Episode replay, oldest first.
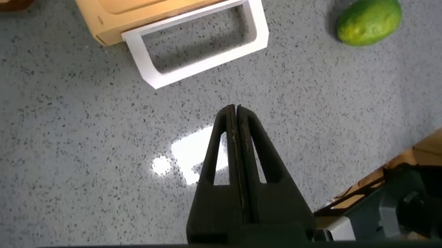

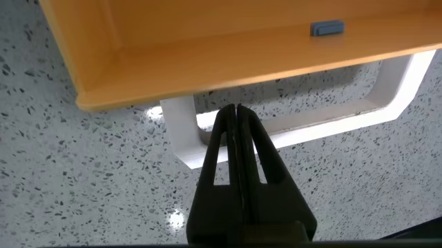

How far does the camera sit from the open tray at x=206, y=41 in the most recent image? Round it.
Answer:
About 11 cm
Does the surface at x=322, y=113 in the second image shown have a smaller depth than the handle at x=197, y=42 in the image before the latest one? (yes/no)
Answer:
Yes
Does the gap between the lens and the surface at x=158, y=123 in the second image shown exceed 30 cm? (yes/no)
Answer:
No
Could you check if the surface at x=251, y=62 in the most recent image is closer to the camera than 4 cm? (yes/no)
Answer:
No
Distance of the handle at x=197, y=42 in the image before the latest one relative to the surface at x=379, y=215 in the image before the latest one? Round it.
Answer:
About 53 cm
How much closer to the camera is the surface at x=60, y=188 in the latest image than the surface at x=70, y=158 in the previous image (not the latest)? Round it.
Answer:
10 cm
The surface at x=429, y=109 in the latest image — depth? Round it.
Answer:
About 20 cm
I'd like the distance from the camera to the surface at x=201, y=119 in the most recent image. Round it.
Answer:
About 15 cm
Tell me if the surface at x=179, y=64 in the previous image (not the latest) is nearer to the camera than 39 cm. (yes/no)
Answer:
Yes
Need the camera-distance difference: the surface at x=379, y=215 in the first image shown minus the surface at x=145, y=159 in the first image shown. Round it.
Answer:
About 21 cm
